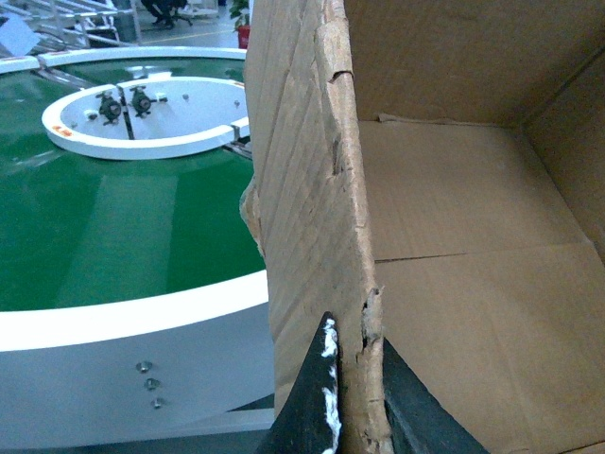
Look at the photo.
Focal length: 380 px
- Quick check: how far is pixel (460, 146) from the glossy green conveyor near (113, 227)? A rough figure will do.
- 62 centimetres
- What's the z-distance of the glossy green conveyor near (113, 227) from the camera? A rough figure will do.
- 71 centimetres
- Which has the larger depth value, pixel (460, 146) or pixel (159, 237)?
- pixel (159, 237)
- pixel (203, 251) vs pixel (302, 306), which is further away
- pixel (203, 251)
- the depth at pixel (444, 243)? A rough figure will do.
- 31 centimetres
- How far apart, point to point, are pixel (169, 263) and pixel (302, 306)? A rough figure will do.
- 56 centimetres
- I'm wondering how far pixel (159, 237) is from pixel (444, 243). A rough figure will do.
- 54 centimetres
